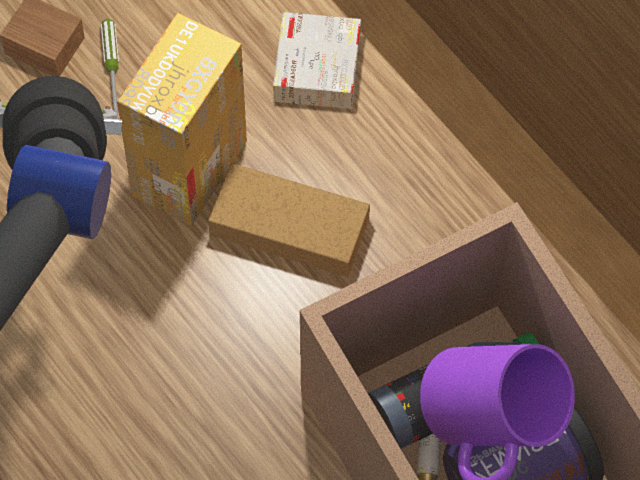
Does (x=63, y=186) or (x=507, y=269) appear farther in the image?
(x=507, y=269)

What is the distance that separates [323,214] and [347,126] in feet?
0.362

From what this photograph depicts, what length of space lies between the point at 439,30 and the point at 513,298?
1024mm

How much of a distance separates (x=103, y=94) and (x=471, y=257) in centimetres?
41.7

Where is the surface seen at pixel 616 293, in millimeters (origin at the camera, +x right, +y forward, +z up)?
(355, 2834, -64)

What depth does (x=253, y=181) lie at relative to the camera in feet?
6.816

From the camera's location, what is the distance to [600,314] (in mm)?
2055

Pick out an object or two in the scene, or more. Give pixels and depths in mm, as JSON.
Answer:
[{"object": "screwdriver", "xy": [110, 54], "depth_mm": 2154}, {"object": "block", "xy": [42, 36], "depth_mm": 2137}]

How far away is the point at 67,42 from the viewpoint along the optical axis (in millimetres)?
2138

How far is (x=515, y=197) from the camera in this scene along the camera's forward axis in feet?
9.481

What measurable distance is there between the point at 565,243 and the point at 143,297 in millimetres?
920

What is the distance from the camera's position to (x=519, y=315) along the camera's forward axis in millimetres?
2006

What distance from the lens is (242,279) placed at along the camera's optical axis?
2.069m

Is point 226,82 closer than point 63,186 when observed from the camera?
No

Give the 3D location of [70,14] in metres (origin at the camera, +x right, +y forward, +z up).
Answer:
(-0.227, 2.147, 0.205)

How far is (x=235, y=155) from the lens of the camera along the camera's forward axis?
2.116 meters

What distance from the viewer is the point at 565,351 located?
1930 mm

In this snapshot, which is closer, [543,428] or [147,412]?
[543,428]
